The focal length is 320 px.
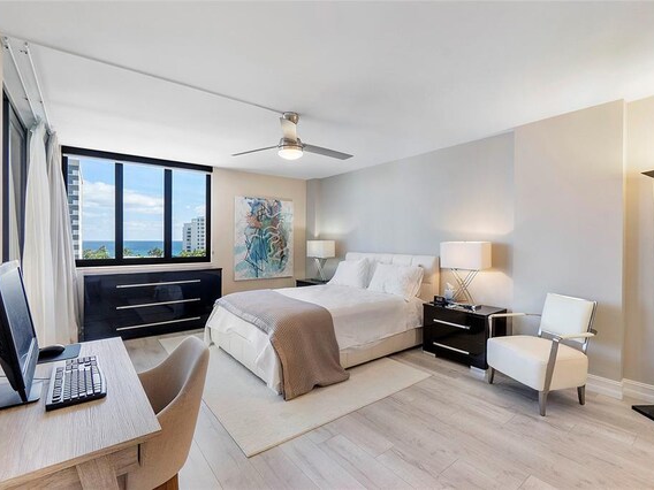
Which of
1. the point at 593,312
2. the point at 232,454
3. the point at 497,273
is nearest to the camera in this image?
the point at 232,454

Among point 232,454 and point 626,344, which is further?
point 626,344

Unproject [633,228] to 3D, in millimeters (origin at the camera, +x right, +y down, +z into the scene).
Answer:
(2741, -150, 2738)

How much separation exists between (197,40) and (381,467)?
285cm

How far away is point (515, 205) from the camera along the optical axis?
3.41m

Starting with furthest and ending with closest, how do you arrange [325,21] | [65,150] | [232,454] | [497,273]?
[65,150] > [497,273] > [232,454] > [325,21]

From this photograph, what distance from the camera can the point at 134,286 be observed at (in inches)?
176

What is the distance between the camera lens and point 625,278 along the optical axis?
2744mm

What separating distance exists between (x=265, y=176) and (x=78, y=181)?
274 cm

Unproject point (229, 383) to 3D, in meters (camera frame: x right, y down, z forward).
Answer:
(-0.93, 1.33, 3.10)

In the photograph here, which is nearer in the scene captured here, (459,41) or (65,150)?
(459,41)

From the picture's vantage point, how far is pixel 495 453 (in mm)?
2032

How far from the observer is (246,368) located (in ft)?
11.2

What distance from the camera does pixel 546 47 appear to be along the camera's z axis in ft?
6.44

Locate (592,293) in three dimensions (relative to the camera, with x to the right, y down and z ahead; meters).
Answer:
(2.46, 0.45, 2.86)

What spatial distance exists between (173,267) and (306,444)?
3895 millimetres

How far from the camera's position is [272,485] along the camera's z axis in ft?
5.95

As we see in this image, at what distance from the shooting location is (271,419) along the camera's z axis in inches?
97.5

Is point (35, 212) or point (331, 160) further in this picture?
point (331, 160)

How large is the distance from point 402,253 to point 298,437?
3.13 meters

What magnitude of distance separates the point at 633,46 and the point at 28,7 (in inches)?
140

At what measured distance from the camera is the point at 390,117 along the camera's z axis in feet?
10.3

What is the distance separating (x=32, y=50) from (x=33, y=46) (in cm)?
5
